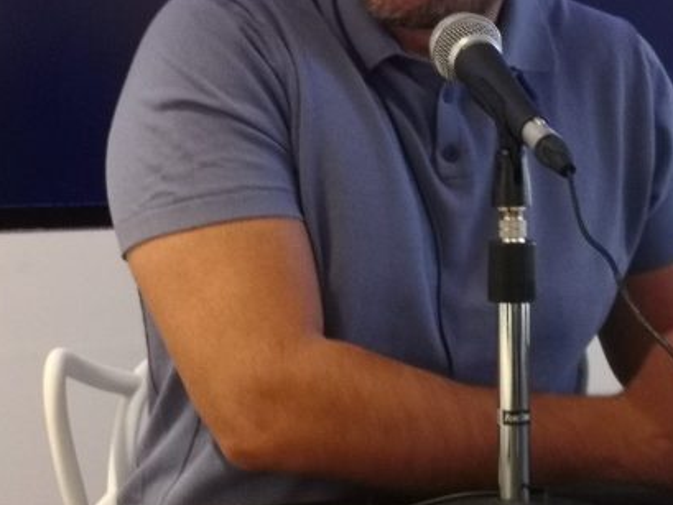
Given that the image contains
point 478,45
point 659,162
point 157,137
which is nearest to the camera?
point 478,45

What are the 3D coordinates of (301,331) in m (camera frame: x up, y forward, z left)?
(-0.06, 1.38, 0.03)

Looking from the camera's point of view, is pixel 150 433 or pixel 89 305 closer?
pixel 150 433

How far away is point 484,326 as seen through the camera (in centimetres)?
158

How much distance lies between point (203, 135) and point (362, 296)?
20 centimetres

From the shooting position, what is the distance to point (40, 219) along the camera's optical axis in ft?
8.32

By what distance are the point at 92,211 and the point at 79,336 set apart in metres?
0.18

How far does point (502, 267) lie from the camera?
1.17m

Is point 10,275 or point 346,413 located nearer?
point 346,413

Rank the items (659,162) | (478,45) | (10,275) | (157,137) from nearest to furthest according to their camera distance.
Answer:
1. (478,45)
2. (157,137)
3. (659,162)
4. (10,275)

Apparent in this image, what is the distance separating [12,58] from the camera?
100 inches

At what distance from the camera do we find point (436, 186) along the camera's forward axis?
1.59 metres

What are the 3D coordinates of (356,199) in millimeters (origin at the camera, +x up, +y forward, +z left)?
(46, 1544, -17)

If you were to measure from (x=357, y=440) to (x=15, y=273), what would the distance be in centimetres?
125

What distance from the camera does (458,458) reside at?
133 cm

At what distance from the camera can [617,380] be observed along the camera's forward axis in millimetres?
1751

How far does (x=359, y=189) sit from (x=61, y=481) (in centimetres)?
56

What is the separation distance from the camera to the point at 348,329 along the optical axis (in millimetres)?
1531

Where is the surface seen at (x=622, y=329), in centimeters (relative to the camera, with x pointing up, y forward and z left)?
(-8, 177, -29)

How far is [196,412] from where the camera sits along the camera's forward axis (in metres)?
1.54

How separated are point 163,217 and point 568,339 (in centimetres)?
42

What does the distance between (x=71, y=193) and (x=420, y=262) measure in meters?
1.14

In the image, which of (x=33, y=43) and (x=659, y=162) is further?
(x=33, y=43)
